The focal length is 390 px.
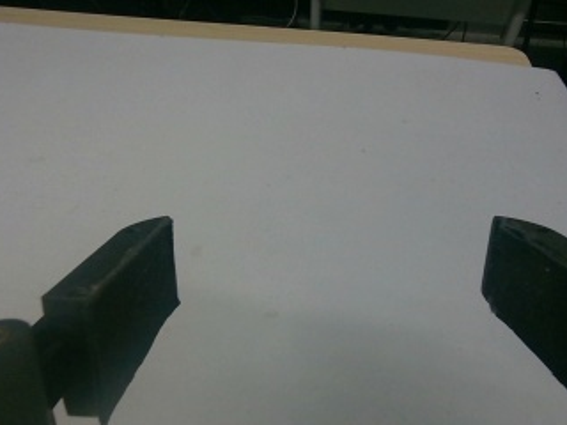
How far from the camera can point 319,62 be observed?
0.376 m

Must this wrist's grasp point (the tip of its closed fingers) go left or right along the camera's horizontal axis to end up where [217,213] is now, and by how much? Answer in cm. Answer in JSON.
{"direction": "left", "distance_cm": 5.2}

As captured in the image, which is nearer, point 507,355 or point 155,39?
point 507,355

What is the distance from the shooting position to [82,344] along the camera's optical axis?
66 mm

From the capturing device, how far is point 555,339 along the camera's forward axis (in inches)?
3.04

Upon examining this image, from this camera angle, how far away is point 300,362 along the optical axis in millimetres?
172

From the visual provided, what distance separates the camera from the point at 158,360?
0.175 m

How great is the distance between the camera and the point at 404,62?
371 millimetres

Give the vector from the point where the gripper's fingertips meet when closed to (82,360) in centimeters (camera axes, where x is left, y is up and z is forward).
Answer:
(4.6, -1.9, -4.6)

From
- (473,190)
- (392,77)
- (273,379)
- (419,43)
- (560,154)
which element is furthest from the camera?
(419,43)

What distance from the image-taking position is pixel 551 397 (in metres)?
0.157

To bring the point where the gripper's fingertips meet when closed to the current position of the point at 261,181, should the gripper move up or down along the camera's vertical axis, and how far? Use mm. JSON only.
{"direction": "up", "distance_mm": 27}

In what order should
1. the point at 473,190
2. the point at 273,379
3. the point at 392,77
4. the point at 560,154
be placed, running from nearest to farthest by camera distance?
the point at 273,379 < the point at 473,190 < the point at 560,154 < the point at 392,77

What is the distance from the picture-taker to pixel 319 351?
0.175 meters

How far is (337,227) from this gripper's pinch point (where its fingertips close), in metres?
0.116

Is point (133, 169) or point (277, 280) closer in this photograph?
point (277, 280)

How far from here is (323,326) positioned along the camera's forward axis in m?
0.183

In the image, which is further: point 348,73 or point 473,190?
point 348,73

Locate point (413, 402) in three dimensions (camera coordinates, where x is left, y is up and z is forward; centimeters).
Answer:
(-5.4, -7.9, 15.8)

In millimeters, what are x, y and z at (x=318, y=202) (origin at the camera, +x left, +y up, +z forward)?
(-22, 6, 241)

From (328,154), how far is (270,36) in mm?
230

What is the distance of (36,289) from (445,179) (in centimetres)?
25.0

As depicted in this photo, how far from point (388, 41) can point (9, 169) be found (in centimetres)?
37.8

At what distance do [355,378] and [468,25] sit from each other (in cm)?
128.2

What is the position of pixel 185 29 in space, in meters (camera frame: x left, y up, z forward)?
(0.117, 0.218, 0.459)

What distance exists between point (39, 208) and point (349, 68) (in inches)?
11.18

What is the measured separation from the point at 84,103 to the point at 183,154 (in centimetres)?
13.3
